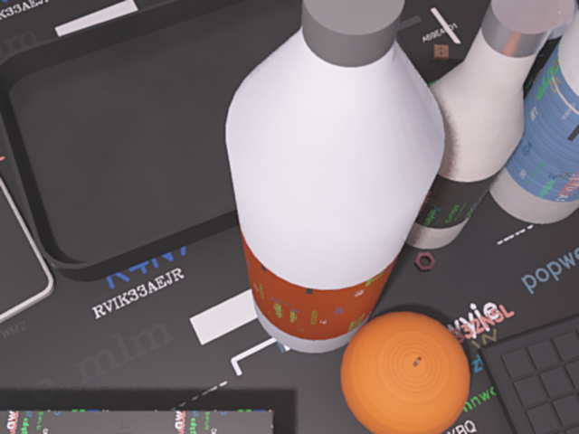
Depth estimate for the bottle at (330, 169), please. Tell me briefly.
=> 0.233 m or so.
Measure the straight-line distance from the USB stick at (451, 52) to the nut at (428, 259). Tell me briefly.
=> Roughly 0.183 m.
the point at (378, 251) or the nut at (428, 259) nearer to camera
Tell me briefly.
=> I'd say the point at (378, 251).
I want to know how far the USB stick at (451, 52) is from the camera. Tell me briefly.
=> I'd estimate 0.554 m.
